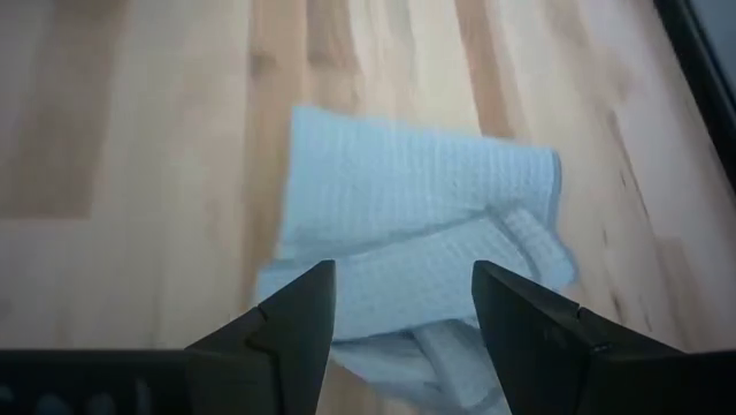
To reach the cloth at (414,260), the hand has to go right.
